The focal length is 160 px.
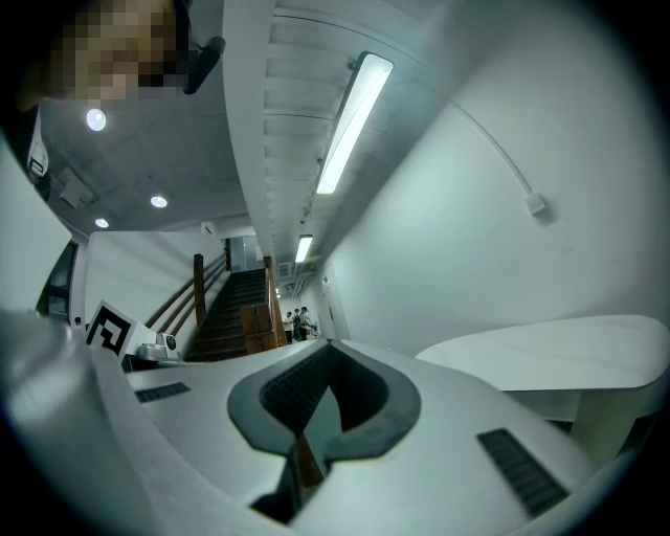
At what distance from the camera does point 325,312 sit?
4.303 metres

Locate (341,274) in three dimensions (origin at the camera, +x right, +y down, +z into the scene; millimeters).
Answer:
(120, 181, 2836)

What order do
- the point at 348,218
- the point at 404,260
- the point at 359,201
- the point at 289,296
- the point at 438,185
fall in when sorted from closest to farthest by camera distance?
1. the point at 438,185
2. the point at 404,260
3. the point at 359,201
4. the point at 348,218
5. the point at 289,296

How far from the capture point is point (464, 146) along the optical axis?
2.189 ft

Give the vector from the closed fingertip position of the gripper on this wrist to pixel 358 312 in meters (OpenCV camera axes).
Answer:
(0.383, 0.714, 2.360)

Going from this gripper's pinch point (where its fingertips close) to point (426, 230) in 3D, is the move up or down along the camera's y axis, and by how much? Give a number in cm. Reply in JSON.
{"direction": "up", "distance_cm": 31.7}

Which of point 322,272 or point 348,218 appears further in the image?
point 322,272

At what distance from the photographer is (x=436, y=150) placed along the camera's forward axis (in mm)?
856

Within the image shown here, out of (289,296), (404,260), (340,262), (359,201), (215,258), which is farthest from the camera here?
(289,296)

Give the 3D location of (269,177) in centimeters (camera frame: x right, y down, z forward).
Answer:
(-69.2, -92.4, 147.9)

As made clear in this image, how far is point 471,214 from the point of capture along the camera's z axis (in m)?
0.763

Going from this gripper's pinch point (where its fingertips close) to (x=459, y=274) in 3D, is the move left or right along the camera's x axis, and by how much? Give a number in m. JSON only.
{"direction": "right", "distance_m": 0.849}

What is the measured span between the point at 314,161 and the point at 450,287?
5.471 ft

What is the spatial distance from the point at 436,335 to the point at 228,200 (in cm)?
563.6

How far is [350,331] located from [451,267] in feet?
7.772

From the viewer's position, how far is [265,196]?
4.718 ft

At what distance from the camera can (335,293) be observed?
10.830 ft

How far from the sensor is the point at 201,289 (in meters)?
2.399

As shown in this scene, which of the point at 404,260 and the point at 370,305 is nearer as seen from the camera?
the point at 404,260

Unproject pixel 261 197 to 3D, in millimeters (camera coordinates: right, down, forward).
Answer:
(-740, -676, 1431)

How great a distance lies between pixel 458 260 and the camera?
909 mm

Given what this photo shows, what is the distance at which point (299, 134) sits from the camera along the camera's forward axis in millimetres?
1116

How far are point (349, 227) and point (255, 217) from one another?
127.1cm

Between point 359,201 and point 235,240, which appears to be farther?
point 235,240

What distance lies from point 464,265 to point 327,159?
123.6 cm

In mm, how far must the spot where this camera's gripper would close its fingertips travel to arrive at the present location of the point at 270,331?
806

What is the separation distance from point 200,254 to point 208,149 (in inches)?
88.82
